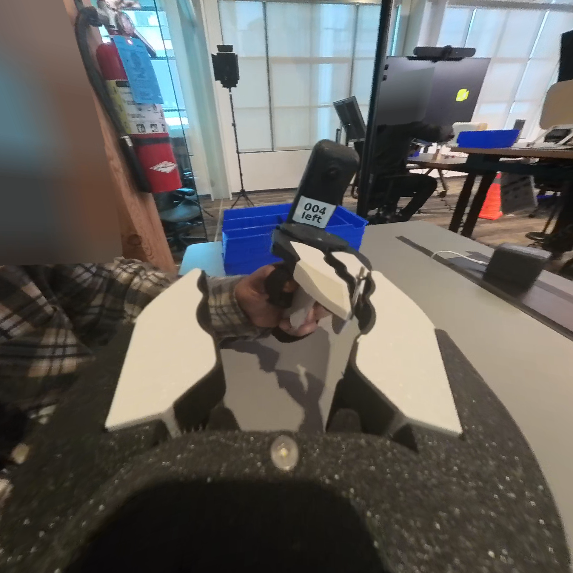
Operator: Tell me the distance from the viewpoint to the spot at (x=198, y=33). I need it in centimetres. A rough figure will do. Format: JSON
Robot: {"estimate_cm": 333}
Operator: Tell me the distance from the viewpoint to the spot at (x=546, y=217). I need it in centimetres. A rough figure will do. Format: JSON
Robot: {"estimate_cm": 304}
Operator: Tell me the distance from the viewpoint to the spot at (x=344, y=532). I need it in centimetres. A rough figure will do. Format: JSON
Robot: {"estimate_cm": 4}
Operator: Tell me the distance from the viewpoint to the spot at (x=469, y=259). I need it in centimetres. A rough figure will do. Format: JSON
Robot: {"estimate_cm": 53}
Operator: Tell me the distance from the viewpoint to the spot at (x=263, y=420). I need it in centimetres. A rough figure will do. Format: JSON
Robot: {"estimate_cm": 26}
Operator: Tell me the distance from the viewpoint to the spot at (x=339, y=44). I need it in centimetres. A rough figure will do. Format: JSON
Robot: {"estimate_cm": 399}
